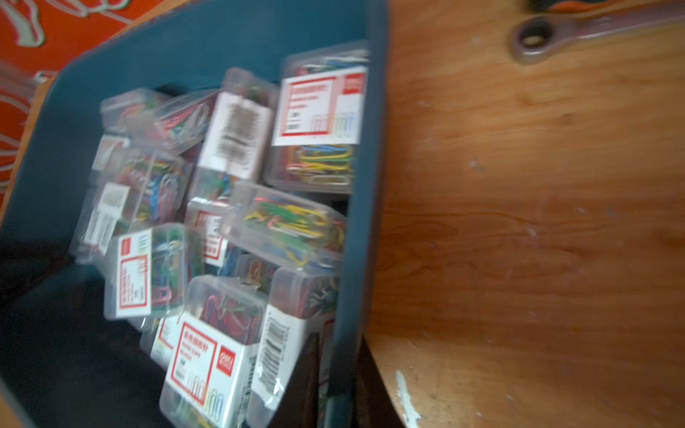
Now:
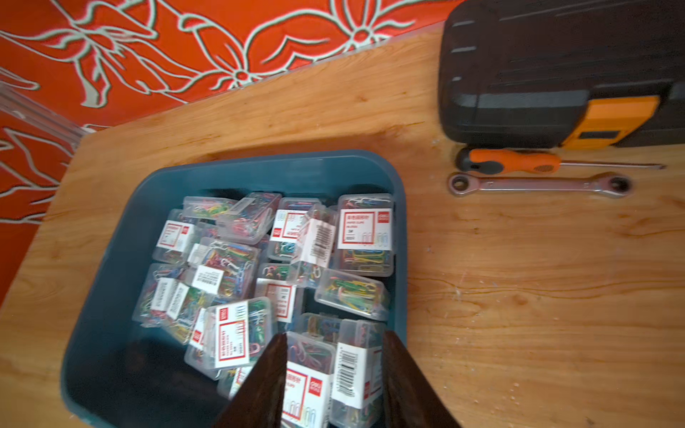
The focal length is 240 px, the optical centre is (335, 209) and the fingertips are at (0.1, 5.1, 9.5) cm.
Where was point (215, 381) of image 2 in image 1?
[139, 334]
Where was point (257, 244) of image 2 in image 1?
[184, 153]
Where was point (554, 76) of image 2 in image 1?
out of view
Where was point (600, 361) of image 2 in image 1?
out of view
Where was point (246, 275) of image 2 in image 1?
[165, 196]
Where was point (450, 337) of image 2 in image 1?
[518, 312]
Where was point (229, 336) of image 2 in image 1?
[131, 276]
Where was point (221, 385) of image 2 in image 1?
[145, 339]
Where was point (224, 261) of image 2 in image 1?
[135, 175]
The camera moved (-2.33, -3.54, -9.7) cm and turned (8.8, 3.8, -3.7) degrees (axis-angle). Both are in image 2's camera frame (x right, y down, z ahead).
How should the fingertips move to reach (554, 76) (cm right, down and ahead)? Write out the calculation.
Same point in image 1: out of view, so can't triangulate
Estimated depth ≈ 19.1 cm
Right of the camera ≈ 17.6 cm
Down from the camera ≈ -9.9 cm
Offset = (right, down, depth) − fingertips = (17.6, -9.9, 19.1) − (0.1, 5.1, 9.5) = (17.5, -15.0, 9.6) cm
Between the fingers? no
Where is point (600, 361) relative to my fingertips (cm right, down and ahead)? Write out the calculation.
Same point in image 1: out of view, so can't triangulate
Estimated depth ≈ 17.6 cm
Right of the camera ≈ 19.5 cm
Down from the camera ≈ 10.5 cm
Offset = (right, down, depth) − fingertips = (19.5, 10.5, 17.6) − (0.1, 5.1, 9.5) = (19.4, 5.4, 8.1) cm
Between the fingers? no
